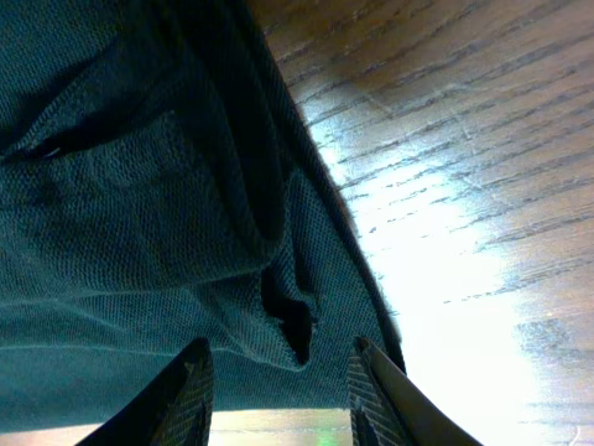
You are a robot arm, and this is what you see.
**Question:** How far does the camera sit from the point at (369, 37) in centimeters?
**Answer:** 7.3 cm.

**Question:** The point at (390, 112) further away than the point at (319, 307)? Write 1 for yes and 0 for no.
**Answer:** 0

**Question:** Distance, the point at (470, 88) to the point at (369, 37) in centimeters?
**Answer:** 2.2 cm.

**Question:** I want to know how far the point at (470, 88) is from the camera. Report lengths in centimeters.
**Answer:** 7.7 cm.

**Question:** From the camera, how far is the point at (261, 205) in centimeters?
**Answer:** 8.8 cm.

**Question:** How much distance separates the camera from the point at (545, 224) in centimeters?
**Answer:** 9.6 cm.

